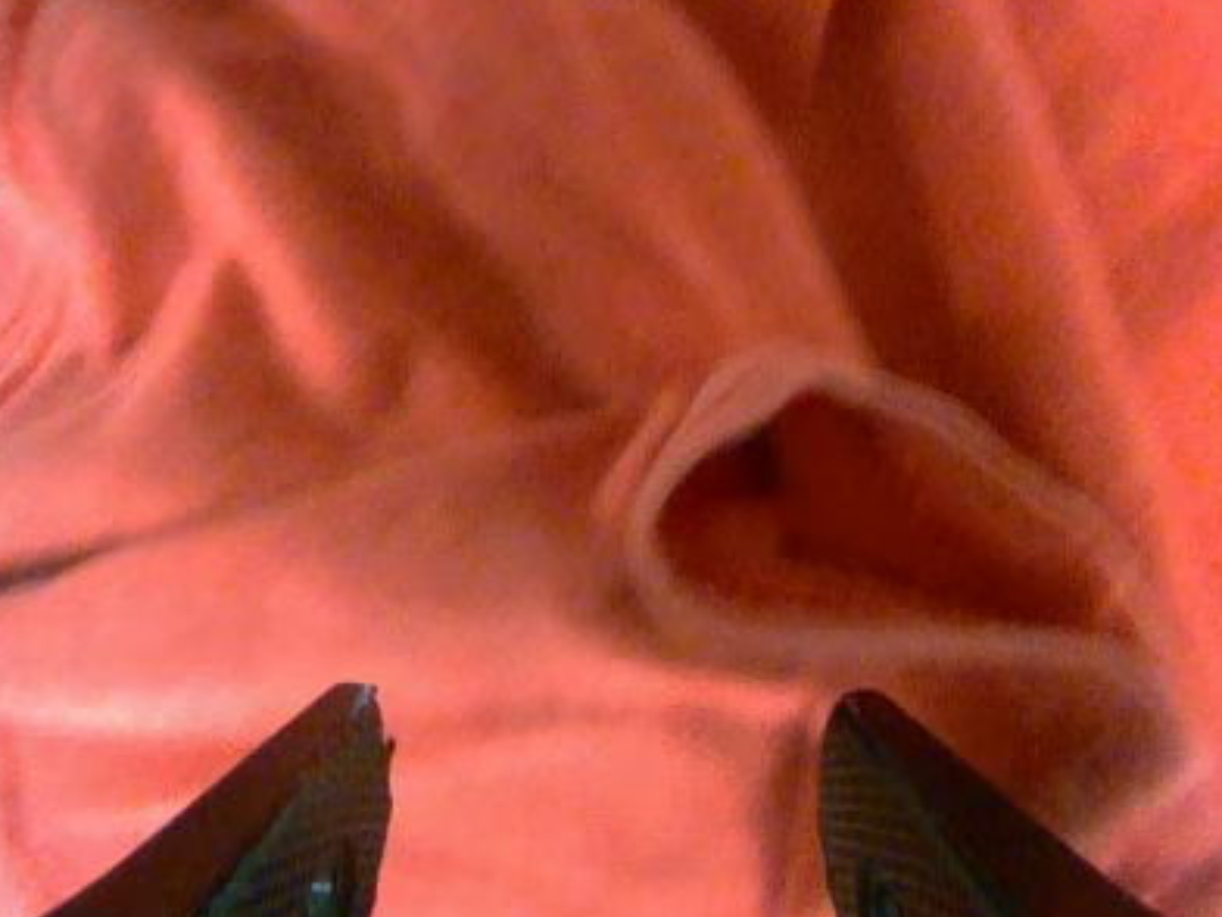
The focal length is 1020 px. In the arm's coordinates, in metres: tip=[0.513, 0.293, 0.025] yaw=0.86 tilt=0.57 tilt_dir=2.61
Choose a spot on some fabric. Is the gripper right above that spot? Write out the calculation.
Fabric: at (740, 266)
Going straight down, the gripper lands at: (621, 696)
Error right in the image ≈ 0.014 m
Error up in the image ≈ 0.051 m
Image right, in the arm's axes = (cos(yaw), sin(yaw)) = (cos(0.86), sin(0.86)) = (0.652, 0.758)
Image up, in the arm's axes = (-sin(yaw), cos(yaw)) = (-0.758, 0.652)
Move = error right * image right + error up * image up = 0.014 * (0.652, 0.758) + 0.051 * (-0.758, 0.652) = (-0.030, 0.044) m
Goal = tip + move = (0.513, 0.293) + (-0.030, 0.044) = (0.483, 0.337) m
Distance to move = sqrt((-0.030)^2 + 0.044^2) = 0.053 m
Lined up (within 0.02 m)? 0.053 >= 0.02, so no
